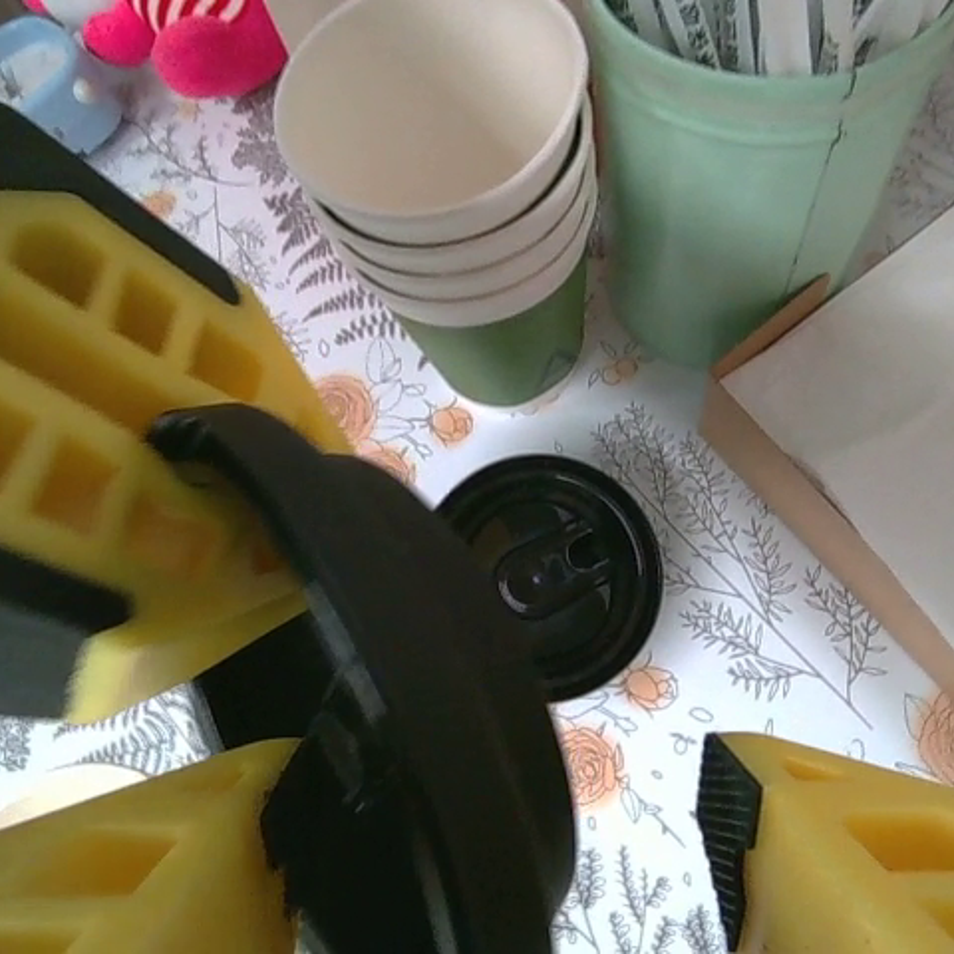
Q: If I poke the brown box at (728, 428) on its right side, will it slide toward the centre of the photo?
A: yes
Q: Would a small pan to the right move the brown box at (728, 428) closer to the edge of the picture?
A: no
